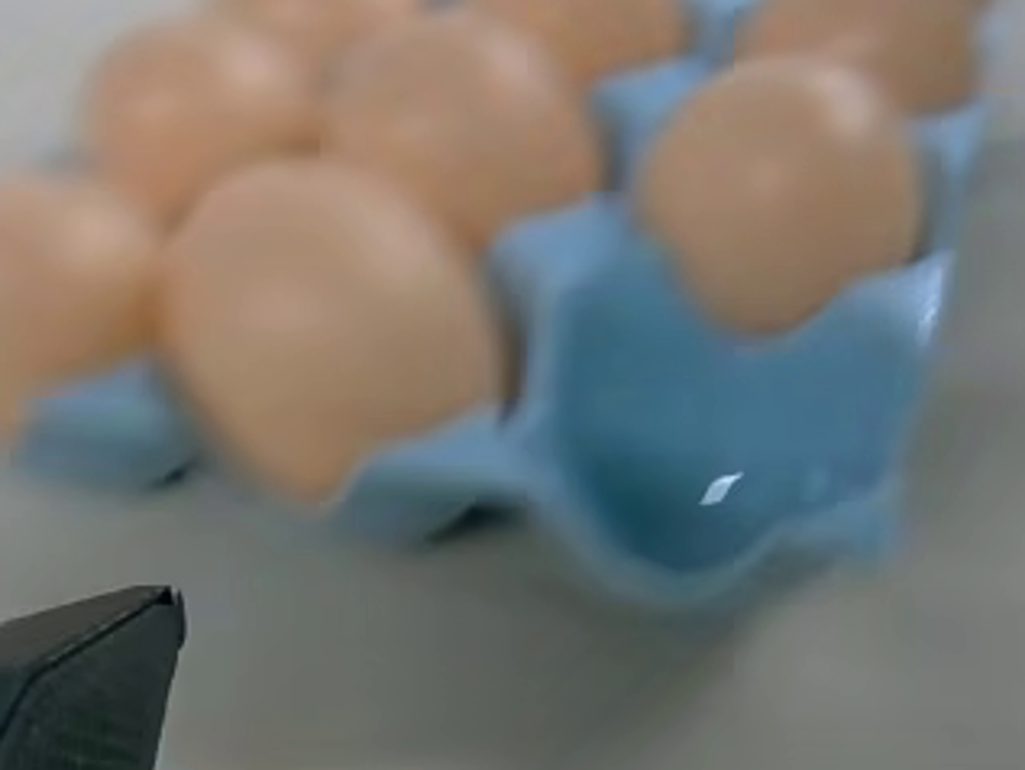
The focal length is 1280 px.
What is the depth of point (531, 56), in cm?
19.4
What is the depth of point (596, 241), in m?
0.175
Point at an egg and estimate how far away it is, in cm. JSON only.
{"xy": [328, 328], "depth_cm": 15.5}
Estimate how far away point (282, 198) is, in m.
0.161
